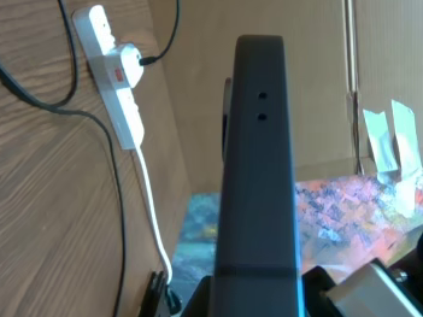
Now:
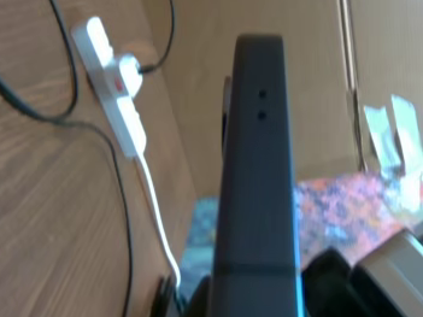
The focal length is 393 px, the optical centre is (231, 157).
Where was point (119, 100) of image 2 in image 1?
[119, 91]
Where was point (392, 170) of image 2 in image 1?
[388, 175]
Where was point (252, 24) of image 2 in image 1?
[256, 21]
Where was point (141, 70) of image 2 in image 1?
[142, 61]
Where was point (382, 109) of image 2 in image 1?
[382, 113]
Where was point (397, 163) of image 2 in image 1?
[393, 168]
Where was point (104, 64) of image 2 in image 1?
[105, 53]
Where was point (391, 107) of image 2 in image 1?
[390, 112]
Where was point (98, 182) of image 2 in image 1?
[93, 173]
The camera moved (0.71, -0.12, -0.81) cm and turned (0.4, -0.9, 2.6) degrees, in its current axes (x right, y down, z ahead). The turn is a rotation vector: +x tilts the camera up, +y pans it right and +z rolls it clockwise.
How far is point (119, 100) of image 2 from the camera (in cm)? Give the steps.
In image 1: (119, 91)
Lens distortion: small
With the camera's turn undone = (119, 91) rotated by (-0.4, 0.9, -2.6) degrees = (123, 99)
Disparity in x = 123 − 119 = 4 px, too small to triangulate
Depth by eye ≈ 56.2 cm
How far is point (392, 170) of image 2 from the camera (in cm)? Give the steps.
In image 1: (388, 175)
Lens distortion: small
With the camera's turn undone = (388, 175) rotated by (-0.4, 0.9, -2.6) degrees = (396, 171)
Disparity in x = 396 − 392 = 4 px, too small to triangulate
Depth by eye ≈ 101.1 cm
